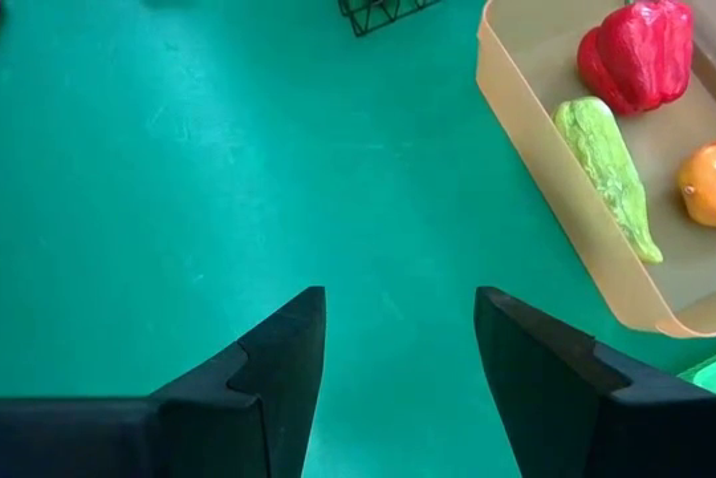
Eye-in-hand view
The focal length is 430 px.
**Question:** Left or right: which direction should I push the red pepper near (635, 51) to widen its gap from the photo's centre line?
(A) right
(B) left
**Answer:** A

**Question:** With the gripper at the image centre, which of its sides is less likely to bump the red pepper near (635, 51), right or left?
(A) left
(B) right
**Answer:** A

